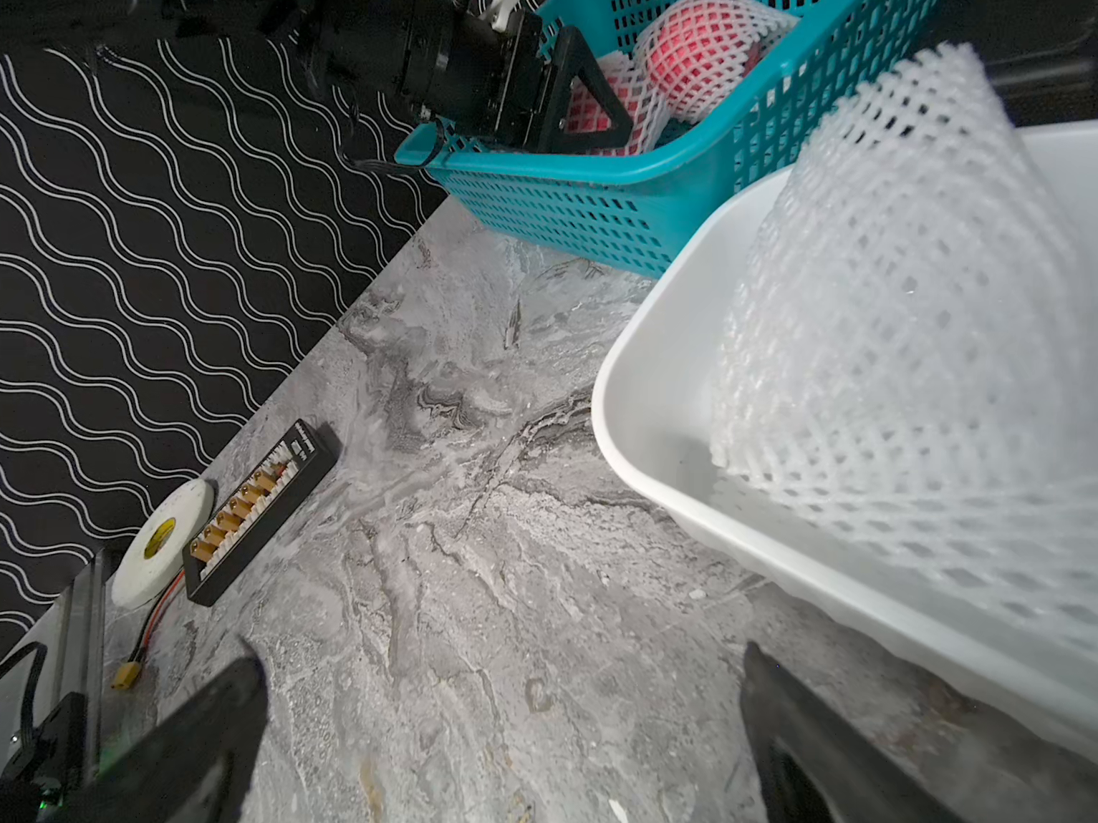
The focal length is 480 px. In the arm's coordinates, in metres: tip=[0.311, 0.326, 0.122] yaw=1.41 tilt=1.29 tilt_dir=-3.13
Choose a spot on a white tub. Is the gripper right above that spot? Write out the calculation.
White tub: at (644, 408)
Spot straight below the gripper: (670, 788)
Offset right in the picture ≈ 0.029 m (measured in the arm's xy plane; from this camera angle, the point appears left of the landing spot)
Offset up in the picture ≈ 0.109 m
Picture right, in the arm's axes = (cos(yaw), sin(yaw)) = (cos(1.41), sin(1.41)) = (0.160, 0.987)
Picture up, in the arm's axes = (-sin(yaw), cos(yaw)) = (-0.987, 0.160)
Move = offset right * picture right + offset up * picture up = 0.029 * (0.160, 0.987) + 0.109 * (-0.987, 0.160) = (-0.103, 0.046) m
Target = tip + move = (0.311, 0.326) + (-0.103, 0.046) = (0.208, 0.372) m
Distance to move = sqrt((-0.103)^2 + 0.046^2) = 0.113 m
Lined up (within 0.02 m)? 0.113 >= 0.02, so no
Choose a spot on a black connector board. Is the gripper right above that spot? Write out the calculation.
Black connector board: at (260, 512)
Spot straight below the gripper: (670, 788)
Offset right in the picture ≈ -0.272 m
Offset up in the picture ≈ 0.177 m
Picture right, in the arm's axes = (cos(yaw), sin(yaw)) = (cos(1.41), sin(1.41)) = (0.160, 0.987)
Picture up, in the arm's axes = (-sin(yaw), cos(yaw)) = (-0.987, 0.160)
Move = offset right * picture right + offset up * picture up = -0.272 * (0.160, 0.987) + 0.177 * (-0.987, 0.160) = (-0.218, -0.240) m
Target = tip + move = (0.311, 0.326) + (-0.218, -0.240) = (0.093, 0.086) m
Distance to move = sqrt((-0.218)^2 + (-0.240)^2) = 0.324 m
Lined up (within 0.02 m)? 0.324 >= 0.02, so no
